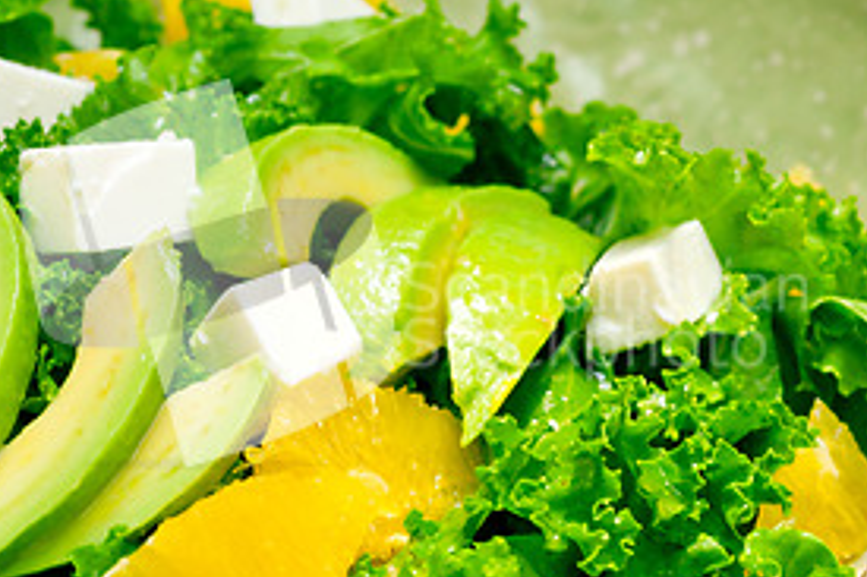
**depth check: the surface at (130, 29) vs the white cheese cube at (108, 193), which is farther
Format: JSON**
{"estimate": "surface at (130, 29)"}

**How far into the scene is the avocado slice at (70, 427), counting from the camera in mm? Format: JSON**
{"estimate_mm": 380}

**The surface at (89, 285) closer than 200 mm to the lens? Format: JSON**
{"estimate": false}

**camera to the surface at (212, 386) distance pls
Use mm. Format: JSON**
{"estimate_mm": 384}

